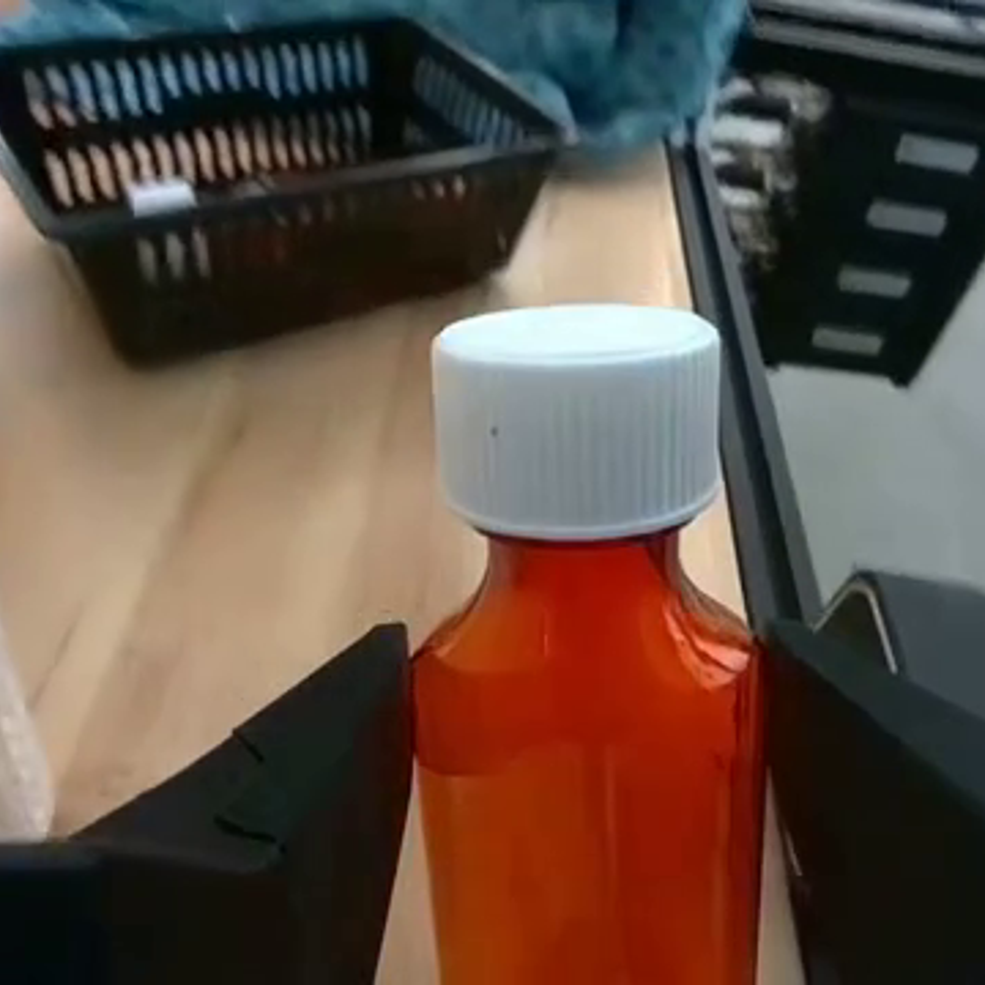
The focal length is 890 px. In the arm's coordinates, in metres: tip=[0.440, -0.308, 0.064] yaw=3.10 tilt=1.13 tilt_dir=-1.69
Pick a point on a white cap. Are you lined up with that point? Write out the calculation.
White cap: pixel (575, 411)
Where the gripper would land if it went straight down: (596, 654)
Gap right in the picture ~ -0.009 m
Gap up in the picture ~ 0.005 m
Picture right, in the arm's axes = (cos(yaw), sin(yaw)) = (cos(3.10), sin(3.10)) = (-0.999, 0.042)
Picture up, in the arm's axes = (-sin(yaw), cos(yaw)) = (-0.042, -0.999)
Move = gap right * picture right + gap up * picture up = -0.009 * (-0.999, 0.042) + 0.005 * (-0.042, -0.999) = (0.009, -0.005) m
Target = tip + move = (0.440, -0.308) + (0.009, -0.005) = (0.449, -0.313) m
Distance to move = sqrt(0.009**2 + (-0.005)**2) = 0.010 m
Lined up (within 0.02 m)? 0.010 < 0.02, so yes
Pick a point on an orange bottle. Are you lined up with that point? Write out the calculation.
Orange bottle: pixel (589, 767)
Where the gripper would land if it went straight down: (596, 654)
Gap right in the picture ~ -0.003 m
Gap up in the picture ~ -0.017 m
Picture right, in the arm's axes = (cos(yaw), sin(yaw)) = (cos(3.10), sin(3.10)) = (-0.999, 0.042)
Picture up, in the arm's axes = (-sin(yaw), cos(yaw)) = (-0.042, -0.999)
Move = gap right * picture right + gap up * picture up = -0.003 * (-0.999, 0.042) + (-0.017) * (-0.042, -0.999) = (0.004, 0.017) m
Target = tip + move = (0.440, -0.308) + (0.004, 0.017) = (0.444, -0.291) m
Distance to move = sqrt(0.004**2 + 0.017**2) = 0.017 m
Lined up (within 0.02 m)? 0.017 < 0.02, so yes
